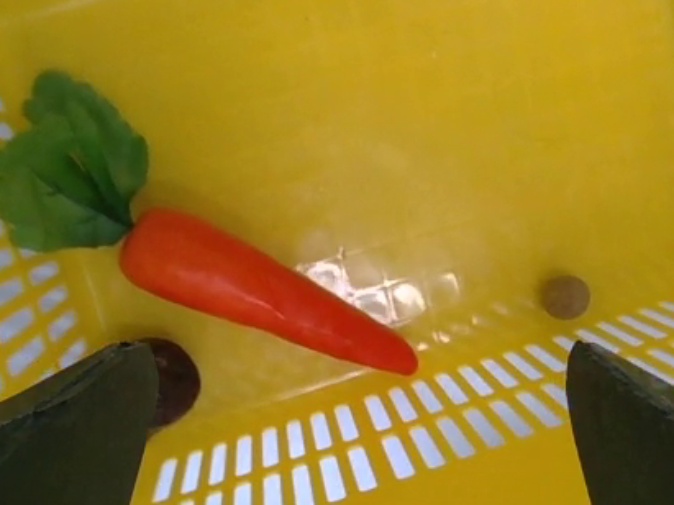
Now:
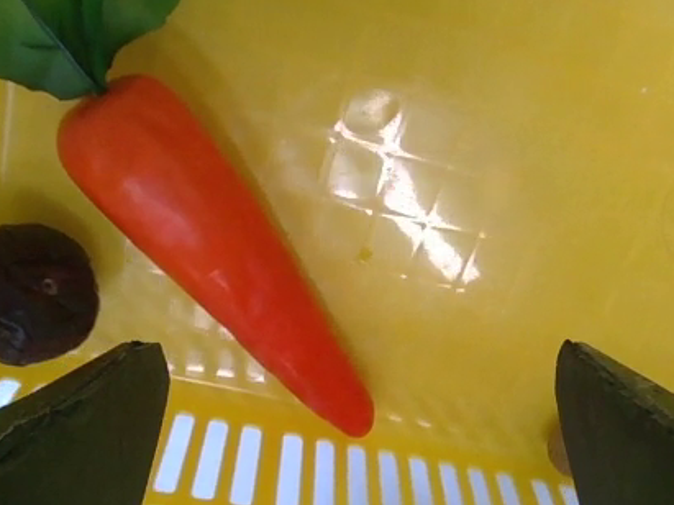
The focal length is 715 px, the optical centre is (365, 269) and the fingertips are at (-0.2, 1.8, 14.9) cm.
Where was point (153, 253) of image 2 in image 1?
[208, 306]
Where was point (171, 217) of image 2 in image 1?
[207, 276]
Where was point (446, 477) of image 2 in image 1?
[489, 366]
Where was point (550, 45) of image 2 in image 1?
[365, 64]
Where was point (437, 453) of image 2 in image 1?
[475, 357]
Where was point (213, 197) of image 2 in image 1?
[225, 252]
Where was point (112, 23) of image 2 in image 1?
[121, 191]
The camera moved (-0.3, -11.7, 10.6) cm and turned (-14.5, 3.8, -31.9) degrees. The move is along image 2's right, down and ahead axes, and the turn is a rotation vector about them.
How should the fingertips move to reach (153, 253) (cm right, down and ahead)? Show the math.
Same point in image 1: (208, 306)
Lens distortion: small
Without the rotation = (208, 306) rotated by (14.5, -3.8, 31.9) degrees = (209, 24)
Disparity in y = 24 - 253 = -229 px
Pixels from centre = 24 - 269 = -245 px
Depth = (focal length × move down - pixels from centre × move ahead) / disparity = (715 × (-11.7) - (-245) × 10.6) / (-229) = (-8365.5 - (-2597)) / (-229) = -5768.5 / (-229) = 25.2 cm
Right of the camera = (x - centre x) × depth / focal length = (153 - 365) × 25.2 / 715 = -7.5 cm
Down from the camera = (y - centre y) × depth / focal length = (253 - 269) × 25.2 / 715 = -0.6 cm
Offset = (right, down, depth) - fingertips = (-7.5, -0.6, 25.2) - (-0.2, 1.8, 14.9) = (-7.3, -2.4, 10.3) cm
Between the fingers? no
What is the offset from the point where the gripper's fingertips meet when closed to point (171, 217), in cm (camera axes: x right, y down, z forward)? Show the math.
Same point in image 1: (207, 276)
Lens distortion: small
Without the rotation = (207, 276) rotated by (14.5, -3.8, 31.9) degrees = (223, -5)
Disparity in y = -5 - 217 = -222 px
Pixels from centre = -5 - 269 = -274 px
Depth = (focal length × move down - pixels from centre × move ahead) / disparity = (715 × (-11.7) - (-274) × 10.6) / (-222) = (-8365.5 - (-2904.4)) / (-222) = -5461.1 / (-222) = 24.6 cm
Right of the camera = (x - centre x) × depth / focal length = (171 - 365) × 24.6 / 715 = -6.7 cm
Down from the camera = (y - centre y) × depth / focal length = (217 - 269) × 24.6 / 715 = -1.8 cm
Offset = (right, down, depth) - fingertips = (-6.7, -1.8, 24.6) - (-0.2, 1.8, 14.9) = (-6.5, -3.6, 9.7) cm
Between the fingers? no
